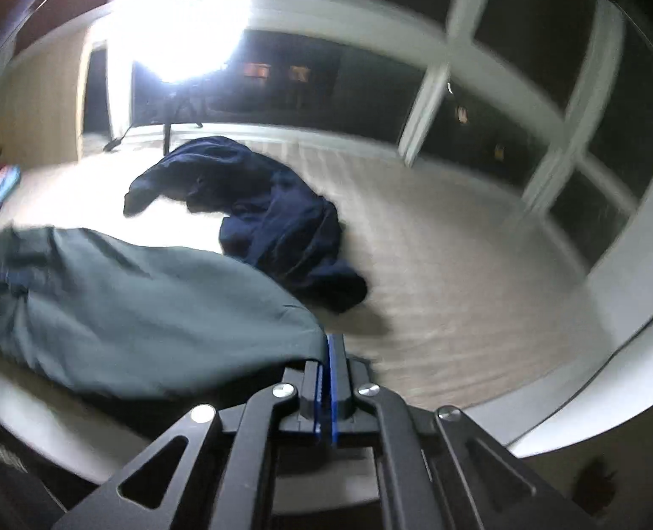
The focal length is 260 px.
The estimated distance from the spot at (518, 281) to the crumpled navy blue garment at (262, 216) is 53 cm.
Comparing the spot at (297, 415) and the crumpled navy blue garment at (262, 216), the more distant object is the crumpled navy blue garment at (262, 216).
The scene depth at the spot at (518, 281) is 46 cm.
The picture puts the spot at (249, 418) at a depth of 6 cm.
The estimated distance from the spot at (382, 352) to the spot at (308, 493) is 18 cm.
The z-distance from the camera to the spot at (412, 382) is 28 cm.
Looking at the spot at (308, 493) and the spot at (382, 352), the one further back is the spot at (382, 352).
